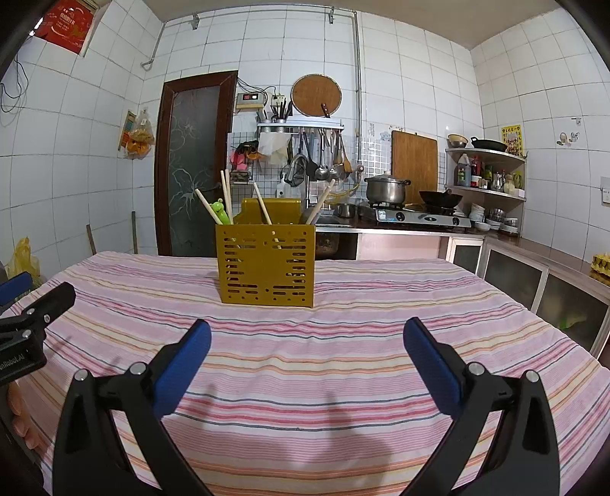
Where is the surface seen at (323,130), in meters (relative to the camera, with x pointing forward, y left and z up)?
(1.489, -0.127, 0.844)

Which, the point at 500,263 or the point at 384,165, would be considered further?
the point at 384,165

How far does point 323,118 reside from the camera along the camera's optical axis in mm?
1487

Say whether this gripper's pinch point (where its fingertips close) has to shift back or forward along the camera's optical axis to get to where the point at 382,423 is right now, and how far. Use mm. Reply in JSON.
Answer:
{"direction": "forward", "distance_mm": 22}

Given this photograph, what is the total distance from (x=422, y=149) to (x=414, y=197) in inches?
15.86

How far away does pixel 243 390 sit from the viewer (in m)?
0.188

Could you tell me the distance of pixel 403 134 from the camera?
5.093 ft

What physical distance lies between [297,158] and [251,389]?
4.733 ft

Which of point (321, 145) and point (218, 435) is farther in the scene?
point (321, 145)

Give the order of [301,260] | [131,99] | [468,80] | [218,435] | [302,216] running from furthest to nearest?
[468,80], [131,99], [302,216], [301,260], [218,435]

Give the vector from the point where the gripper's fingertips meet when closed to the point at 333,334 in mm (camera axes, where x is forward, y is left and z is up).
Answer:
(157, -35, -69)

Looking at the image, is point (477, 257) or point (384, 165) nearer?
point (477, 257)

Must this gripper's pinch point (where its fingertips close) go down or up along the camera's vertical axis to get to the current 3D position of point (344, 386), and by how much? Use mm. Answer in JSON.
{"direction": "down", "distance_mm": 95}

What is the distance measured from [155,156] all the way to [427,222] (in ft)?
6.588

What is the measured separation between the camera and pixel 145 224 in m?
1.617

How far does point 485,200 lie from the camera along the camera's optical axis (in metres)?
1.611

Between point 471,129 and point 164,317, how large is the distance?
2502 millimetres

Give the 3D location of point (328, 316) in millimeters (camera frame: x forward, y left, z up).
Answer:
(328, -33, -94)

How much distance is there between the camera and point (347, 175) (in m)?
1.578

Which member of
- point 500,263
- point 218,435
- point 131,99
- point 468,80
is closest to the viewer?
point 218,435

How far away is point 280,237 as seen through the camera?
1.121ft

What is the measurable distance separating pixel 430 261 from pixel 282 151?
121.3cm

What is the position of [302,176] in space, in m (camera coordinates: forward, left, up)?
(1.499, 0.023, 0.494)

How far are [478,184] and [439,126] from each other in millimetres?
597

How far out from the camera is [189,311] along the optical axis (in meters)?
0.319

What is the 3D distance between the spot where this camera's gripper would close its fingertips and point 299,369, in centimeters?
12.9

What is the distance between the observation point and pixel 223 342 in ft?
0.843
